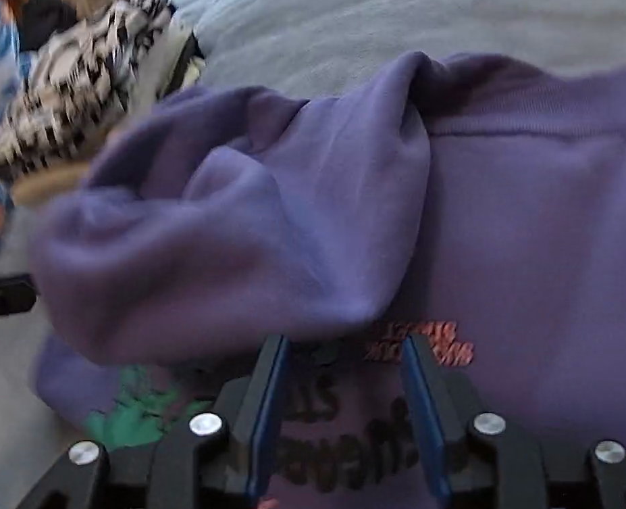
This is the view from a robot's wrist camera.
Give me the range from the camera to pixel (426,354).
About 10.6 cm
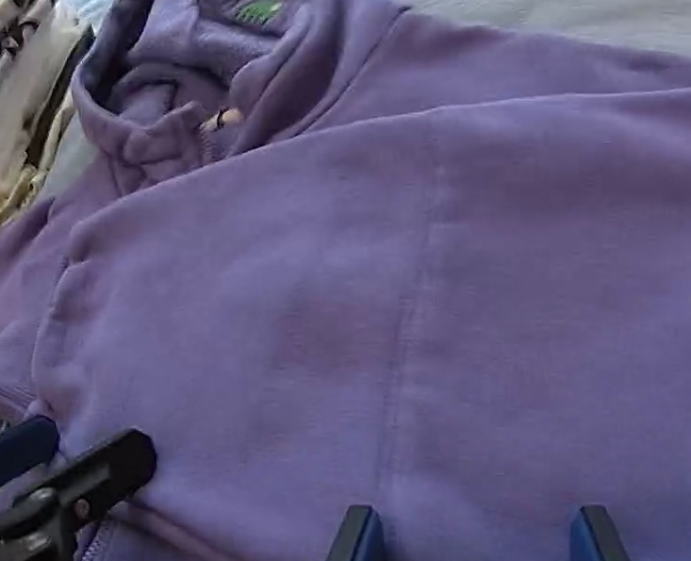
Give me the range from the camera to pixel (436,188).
About 17.9 cm
